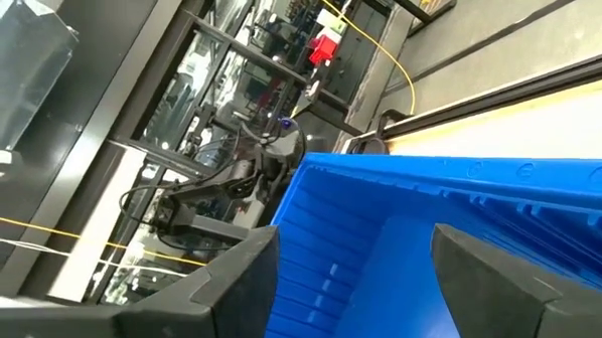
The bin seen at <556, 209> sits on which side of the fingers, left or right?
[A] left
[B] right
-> [B] right
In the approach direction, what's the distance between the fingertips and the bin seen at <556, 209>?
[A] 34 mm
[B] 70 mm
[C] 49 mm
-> [A] 34 mm
